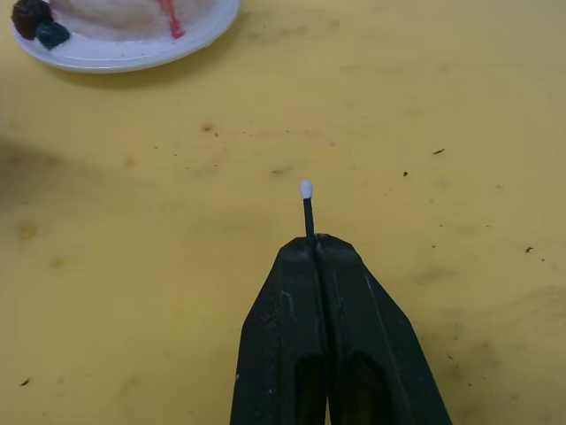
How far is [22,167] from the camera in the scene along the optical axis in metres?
0.14

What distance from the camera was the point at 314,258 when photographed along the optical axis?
0.269 feet

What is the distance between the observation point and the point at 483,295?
113mm

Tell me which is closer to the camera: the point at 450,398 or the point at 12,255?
the point at 450,398

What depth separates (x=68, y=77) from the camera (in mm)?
176

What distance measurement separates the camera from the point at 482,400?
9.7 cm

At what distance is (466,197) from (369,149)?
44 mm

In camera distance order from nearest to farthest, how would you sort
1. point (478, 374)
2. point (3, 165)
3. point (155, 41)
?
1. point (478, 374)
2. point (3, 165)
3. point (155, 41)

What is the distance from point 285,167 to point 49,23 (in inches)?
5.59

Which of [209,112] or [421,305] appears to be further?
[209,112]

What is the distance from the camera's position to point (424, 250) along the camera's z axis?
0.402ft

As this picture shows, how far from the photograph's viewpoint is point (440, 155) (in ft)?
0.48

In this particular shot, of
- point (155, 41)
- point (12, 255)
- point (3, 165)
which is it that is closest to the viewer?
point (12, 255)

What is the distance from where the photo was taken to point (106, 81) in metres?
0.17

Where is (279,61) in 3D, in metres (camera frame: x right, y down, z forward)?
(-0.002, -0.080, 0.185)

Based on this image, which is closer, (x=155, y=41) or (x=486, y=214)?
(x=486, y=214)

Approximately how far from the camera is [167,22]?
170 millimetres

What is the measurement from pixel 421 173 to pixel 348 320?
97mm

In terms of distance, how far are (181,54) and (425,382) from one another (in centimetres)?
17.0

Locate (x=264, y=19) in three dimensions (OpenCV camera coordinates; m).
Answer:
(-0.011, -0.117, 0.209)

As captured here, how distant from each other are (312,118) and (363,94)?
32 millimetres

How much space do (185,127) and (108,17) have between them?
2.64 inches

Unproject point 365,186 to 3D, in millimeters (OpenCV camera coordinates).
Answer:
(33, -10, 138)
